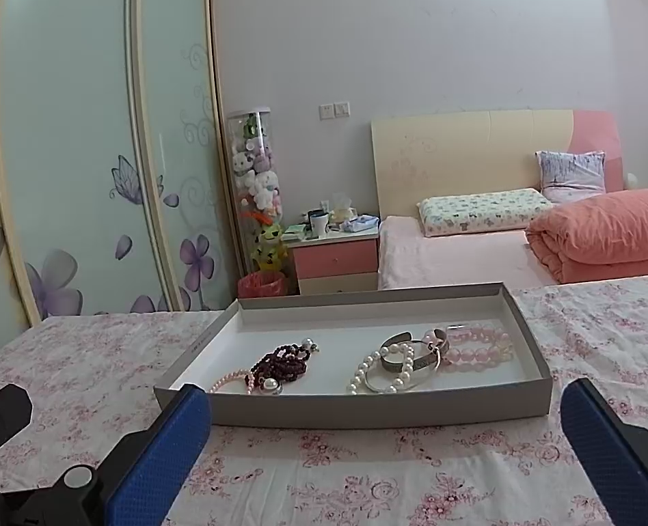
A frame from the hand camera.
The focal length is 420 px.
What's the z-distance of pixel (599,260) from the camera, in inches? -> 41.2 in.
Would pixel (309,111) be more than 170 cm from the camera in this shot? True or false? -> True.
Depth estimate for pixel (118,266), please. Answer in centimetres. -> 144.2 cm.
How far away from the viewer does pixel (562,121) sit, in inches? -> 79.4 in.
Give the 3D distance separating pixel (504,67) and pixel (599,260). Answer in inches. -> 59.4 in.
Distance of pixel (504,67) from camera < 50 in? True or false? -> False.
